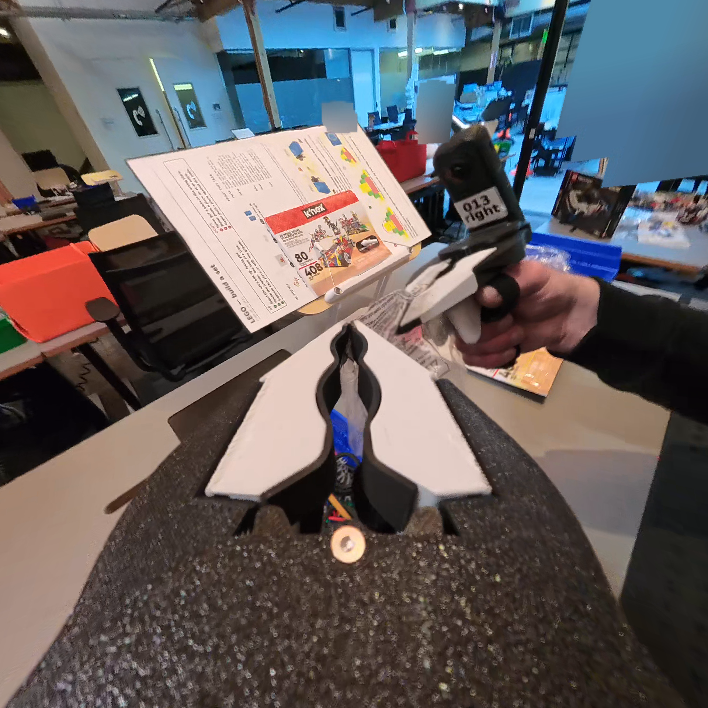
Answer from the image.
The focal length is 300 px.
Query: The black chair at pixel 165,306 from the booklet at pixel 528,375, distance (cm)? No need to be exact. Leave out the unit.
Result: 134
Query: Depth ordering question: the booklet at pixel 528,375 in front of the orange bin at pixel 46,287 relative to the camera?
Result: yep
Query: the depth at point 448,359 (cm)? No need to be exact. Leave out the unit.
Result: 22
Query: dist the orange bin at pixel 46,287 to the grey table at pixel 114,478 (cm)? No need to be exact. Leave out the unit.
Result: 127
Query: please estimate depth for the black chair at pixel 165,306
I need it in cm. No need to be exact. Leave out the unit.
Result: 124
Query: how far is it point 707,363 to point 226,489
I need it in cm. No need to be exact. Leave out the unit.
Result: 39
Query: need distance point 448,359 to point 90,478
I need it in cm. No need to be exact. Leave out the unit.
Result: 56
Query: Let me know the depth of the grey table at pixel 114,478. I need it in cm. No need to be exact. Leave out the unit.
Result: 45
